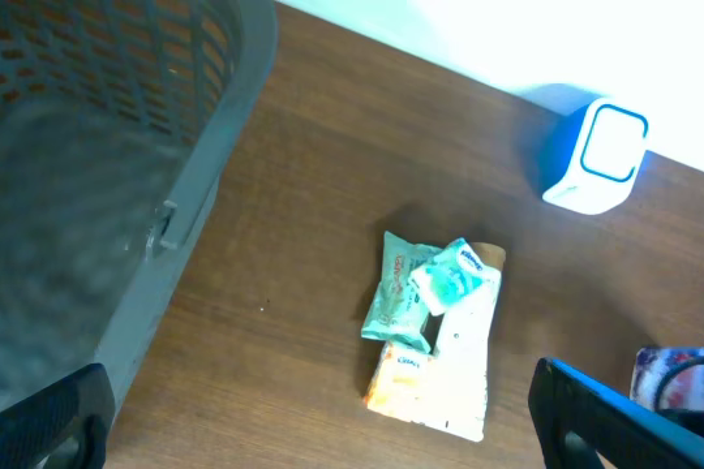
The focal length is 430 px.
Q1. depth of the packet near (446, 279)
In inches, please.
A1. 17.4 inches.

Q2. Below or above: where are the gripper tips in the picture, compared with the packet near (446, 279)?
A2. Below.

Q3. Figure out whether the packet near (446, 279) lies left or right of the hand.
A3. Right.

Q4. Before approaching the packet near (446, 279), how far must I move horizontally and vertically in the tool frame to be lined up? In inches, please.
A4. Right: 5.0 inches and down: 6.4 inches.

